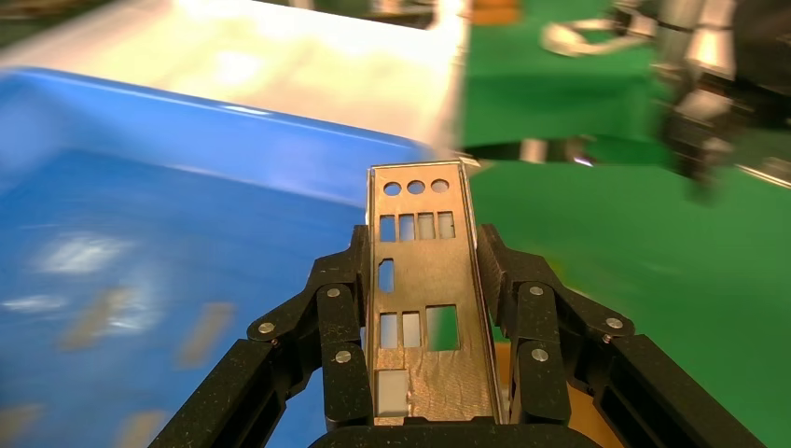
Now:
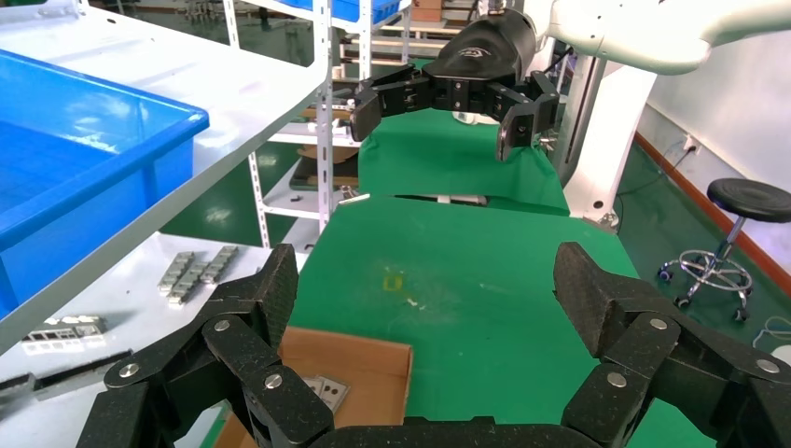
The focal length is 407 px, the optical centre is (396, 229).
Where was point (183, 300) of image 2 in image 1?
hidden
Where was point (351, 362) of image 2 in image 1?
hidden
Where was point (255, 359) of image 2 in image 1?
on the gripper
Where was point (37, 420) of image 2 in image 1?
hidden
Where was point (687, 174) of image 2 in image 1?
out of view
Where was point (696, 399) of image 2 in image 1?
on the gripper
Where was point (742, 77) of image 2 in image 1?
out of view
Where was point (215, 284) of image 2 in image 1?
hidden
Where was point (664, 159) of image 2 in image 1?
out of view
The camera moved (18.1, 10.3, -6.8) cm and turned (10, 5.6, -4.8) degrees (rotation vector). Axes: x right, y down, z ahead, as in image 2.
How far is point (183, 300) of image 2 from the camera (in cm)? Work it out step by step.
Same point in image 1: hidden, so can't triangulate
Depth ≈ 79.3 cm
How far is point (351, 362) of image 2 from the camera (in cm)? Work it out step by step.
Same point in image 1: hidden, so can't triangulate
Depth ≈ 53.7 cm
